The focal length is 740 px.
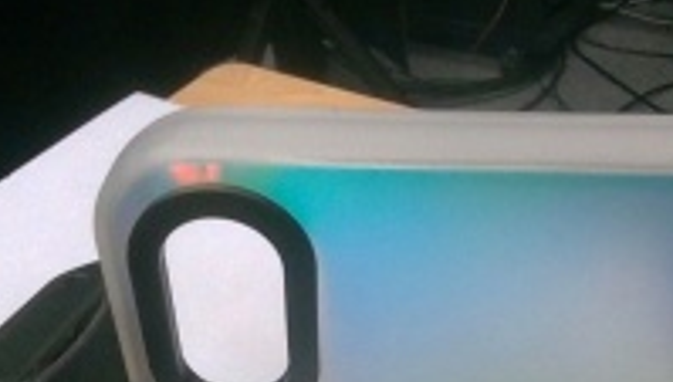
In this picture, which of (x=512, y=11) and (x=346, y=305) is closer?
(x=346, y=305)

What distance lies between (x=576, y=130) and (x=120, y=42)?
1387 millimetres

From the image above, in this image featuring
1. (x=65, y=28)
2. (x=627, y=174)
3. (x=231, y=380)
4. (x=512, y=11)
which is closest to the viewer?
(x=627, y=174)

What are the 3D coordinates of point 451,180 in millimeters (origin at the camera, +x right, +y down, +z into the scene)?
(10, -1, 64)

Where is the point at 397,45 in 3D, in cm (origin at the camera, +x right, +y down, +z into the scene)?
(12.9, -30.2, 157.5)

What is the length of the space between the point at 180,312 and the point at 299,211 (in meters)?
0.35

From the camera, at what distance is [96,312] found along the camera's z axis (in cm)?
8.0

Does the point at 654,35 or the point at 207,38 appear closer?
the point at 207,38

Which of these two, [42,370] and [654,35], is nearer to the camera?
[42,370]

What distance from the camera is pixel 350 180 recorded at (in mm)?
64

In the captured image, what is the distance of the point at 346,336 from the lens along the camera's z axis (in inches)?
2.83

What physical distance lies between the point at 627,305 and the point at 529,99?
1653 mm

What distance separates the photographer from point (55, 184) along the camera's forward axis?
20.35 inches

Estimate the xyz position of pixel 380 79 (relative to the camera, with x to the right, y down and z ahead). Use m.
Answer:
(0.094, -0.233, 1.585)

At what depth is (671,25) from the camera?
1810mm

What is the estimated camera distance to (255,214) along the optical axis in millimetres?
66

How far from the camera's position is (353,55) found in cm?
158.9

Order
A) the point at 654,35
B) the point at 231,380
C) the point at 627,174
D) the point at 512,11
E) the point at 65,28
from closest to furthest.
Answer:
the point at 627,174 < the point at 231,380 < the point at 65,28 < the point at 512,11 < the point at 654,35

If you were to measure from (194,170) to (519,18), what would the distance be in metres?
1.67

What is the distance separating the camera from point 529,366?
0.241ft

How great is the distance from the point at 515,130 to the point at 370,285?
0.02 m

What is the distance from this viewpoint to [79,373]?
0.07 metres
